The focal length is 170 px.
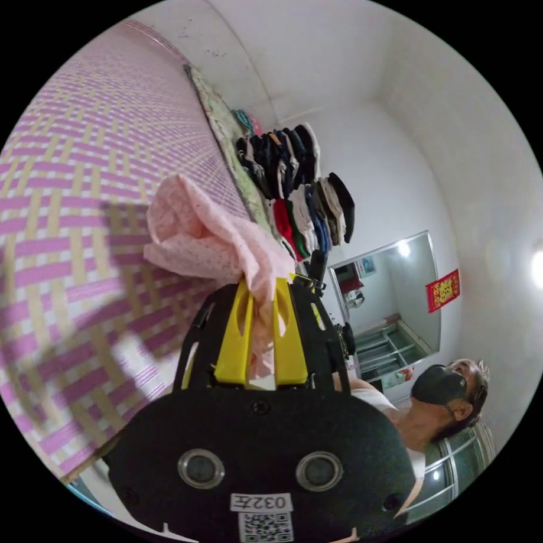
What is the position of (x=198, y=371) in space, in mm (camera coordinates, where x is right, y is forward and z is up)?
(-31, 59, -42)

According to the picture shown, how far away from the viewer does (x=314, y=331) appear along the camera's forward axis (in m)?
0.079

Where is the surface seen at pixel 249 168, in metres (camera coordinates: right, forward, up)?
(-0.103, 0.706, 0.491)

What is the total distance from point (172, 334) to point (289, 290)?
0.160 metres

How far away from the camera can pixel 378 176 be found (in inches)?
53.46

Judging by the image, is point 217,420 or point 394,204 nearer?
point 217,420

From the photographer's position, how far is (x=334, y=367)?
0.212 ft

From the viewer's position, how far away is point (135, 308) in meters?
0.139

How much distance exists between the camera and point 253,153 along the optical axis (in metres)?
0.674

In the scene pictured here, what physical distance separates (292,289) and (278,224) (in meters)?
0.634

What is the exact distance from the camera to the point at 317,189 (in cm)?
68.1

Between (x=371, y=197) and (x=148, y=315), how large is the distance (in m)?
1.909

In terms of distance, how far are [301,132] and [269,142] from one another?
21.3cm

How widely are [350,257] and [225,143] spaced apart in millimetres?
1520

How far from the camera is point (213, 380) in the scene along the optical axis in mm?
59

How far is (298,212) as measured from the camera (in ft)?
2.277

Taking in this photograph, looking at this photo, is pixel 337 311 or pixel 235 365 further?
pixel 337 311

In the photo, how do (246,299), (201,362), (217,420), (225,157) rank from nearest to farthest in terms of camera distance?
(217,420), (201,362), (246,299), (225,157)

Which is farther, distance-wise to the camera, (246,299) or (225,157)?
(225,157)

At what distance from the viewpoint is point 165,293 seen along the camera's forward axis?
0.184 metres

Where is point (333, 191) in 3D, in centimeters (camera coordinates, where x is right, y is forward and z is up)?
(27.3, 65.7, 35.5)

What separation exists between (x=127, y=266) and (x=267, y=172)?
31.72 inches

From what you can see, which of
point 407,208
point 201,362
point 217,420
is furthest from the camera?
point 407,208
